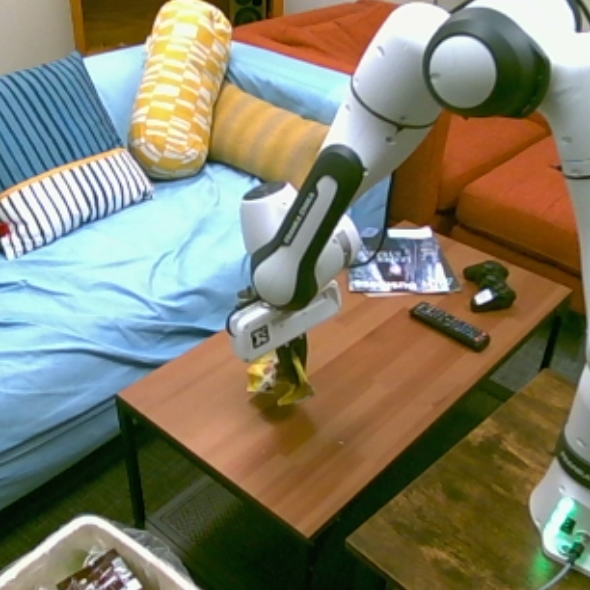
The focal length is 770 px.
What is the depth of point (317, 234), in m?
0.95
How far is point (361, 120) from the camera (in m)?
0.89
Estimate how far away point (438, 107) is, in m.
0.87
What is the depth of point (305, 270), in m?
0.98
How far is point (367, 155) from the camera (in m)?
0.89
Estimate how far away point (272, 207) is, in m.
1.07
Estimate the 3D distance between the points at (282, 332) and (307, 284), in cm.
21.7
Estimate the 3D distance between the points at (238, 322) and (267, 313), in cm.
4.7
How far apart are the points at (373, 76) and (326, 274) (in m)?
0.27
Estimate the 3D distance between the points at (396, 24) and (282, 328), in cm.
50.8
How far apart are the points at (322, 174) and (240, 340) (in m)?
0.34
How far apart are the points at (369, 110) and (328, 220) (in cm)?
13.8
